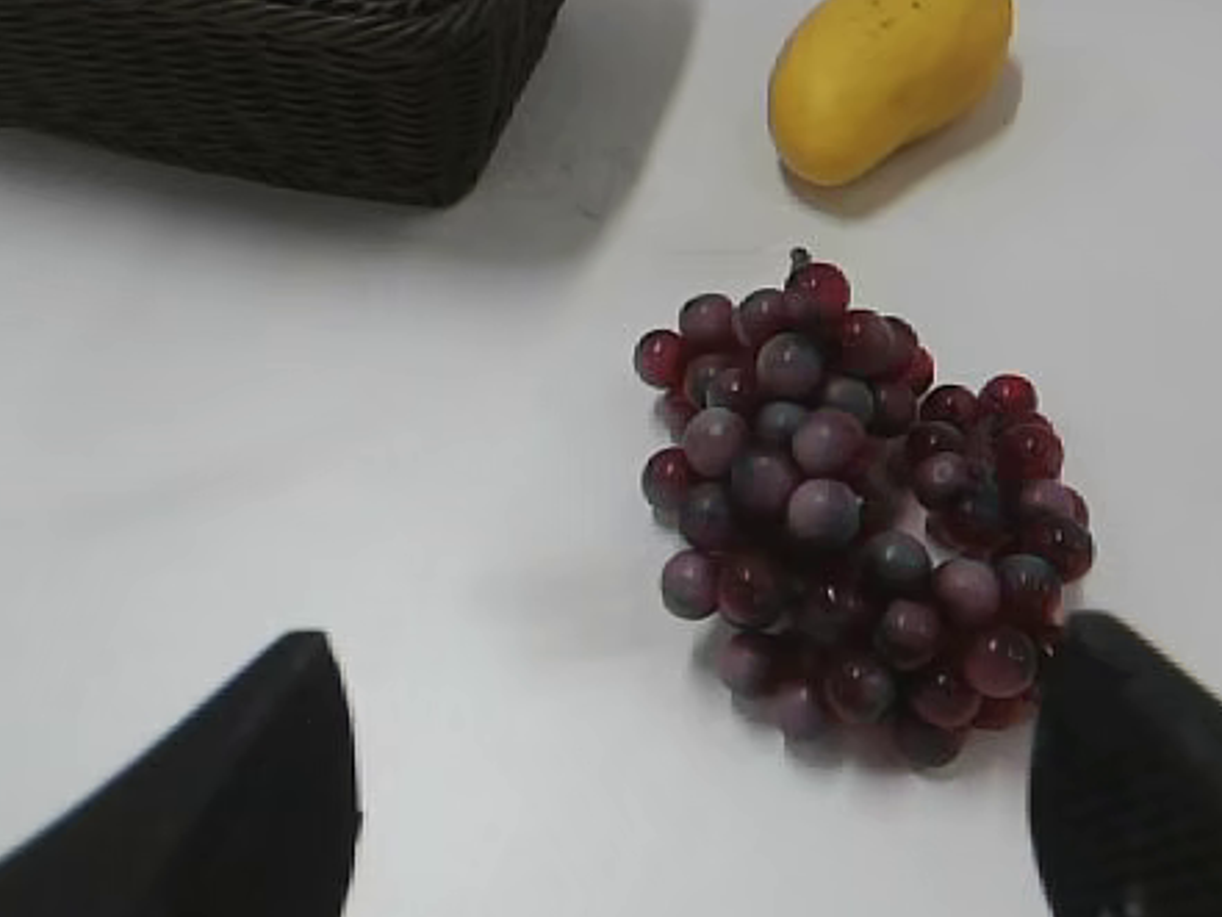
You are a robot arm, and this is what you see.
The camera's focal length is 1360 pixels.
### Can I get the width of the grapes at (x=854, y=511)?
About 0.113 meters

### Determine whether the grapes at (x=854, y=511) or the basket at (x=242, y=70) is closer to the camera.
The grapes

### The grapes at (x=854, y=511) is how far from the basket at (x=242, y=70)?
About 0.253 meters

